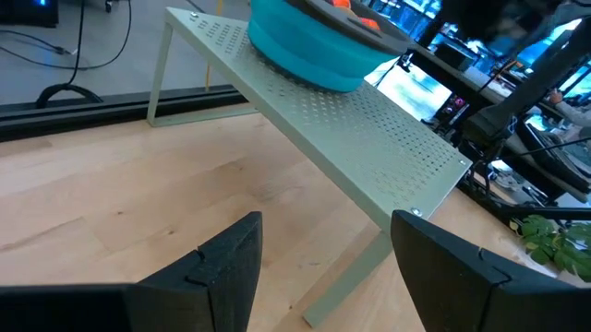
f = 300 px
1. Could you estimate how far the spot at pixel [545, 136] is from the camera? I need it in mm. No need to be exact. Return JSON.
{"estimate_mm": 1038}
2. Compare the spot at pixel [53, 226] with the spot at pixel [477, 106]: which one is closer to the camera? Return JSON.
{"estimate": "spot at pixel [53, 226]"}
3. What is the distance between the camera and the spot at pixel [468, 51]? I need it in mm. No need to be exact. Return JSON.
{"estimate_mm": 1100}
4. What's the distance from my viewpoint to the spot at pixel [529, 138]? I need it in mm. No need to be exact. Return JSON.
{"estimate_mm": 1004}
